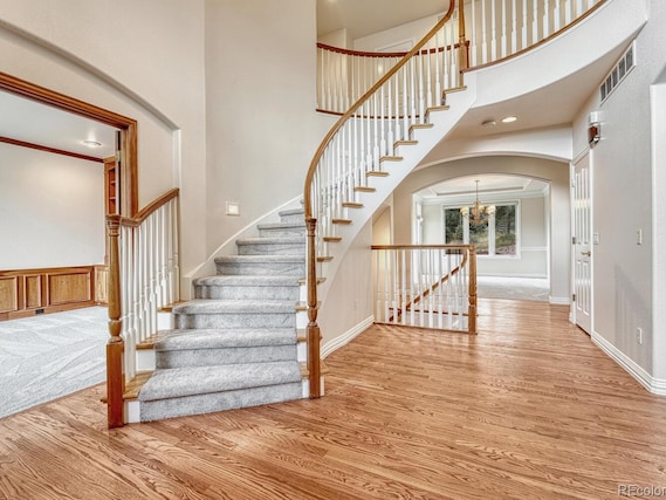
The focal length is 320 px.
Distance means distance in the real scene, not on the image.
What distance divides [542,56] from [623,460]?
3504 mm

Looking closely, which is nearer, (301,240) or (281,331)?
(281,331)

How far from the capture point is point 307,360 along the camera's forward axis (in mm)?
2337

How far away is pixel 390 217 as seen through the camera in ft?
22.4

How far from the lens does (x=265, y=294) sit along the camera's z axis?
9.24ft

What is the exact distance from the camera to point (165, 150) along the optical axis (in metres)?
2.89

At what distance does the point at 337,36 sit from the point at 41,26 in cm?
548

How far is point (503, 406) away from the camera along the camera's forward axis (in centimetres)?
217

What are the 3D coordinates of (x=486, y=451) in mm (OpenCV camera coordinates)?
(795, 1050, 1708)

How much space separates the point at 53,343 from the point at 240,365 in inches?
109

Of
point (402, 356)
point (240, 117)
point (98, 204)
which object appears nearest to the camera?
point (402, 356)

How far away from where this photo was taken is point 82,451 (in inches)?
65.6

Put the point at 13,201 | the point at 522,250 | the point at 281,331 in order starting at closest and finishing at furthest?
the point at 281,331
the point at 13,201
the point at 522,250

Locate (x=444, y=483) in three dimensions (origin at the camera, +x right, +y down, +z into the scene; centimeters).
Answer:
(50, 106, 148)

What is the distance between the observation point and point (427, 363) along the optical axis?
2.98 m

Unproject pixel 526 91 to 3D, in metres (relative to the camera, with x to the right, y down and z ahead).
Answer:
(2.01, -1.65, 3.45)

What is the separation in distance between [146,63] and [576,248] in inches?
203

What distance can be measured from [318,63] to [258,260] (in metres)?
3.60

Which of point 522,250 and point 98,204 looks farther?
point 522,250

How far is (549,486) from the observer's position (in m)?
1.47

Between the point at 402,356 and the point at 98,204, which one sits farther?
the point at 98,204

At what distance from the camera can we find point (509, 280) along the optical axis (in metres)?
9.74

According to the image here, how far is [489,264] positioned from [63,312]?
37.1ft
